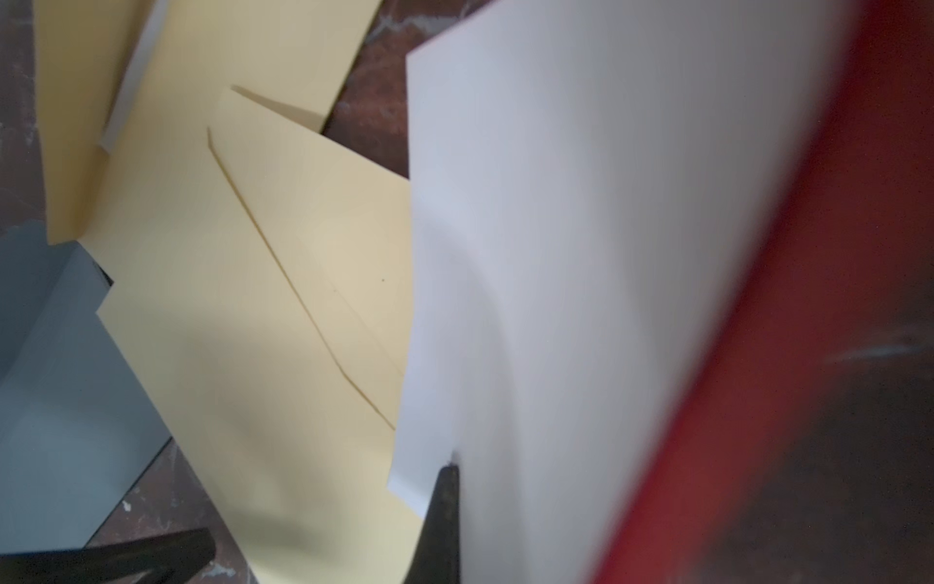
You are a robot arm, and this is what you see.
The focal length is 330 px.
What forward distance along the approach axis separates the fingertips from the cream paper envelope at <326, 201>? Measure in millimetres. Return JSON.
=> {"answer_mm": 60}
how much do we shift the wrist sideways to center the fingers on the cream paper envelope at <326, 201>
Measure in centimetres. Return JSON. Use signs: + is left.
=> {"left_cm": 5.0}
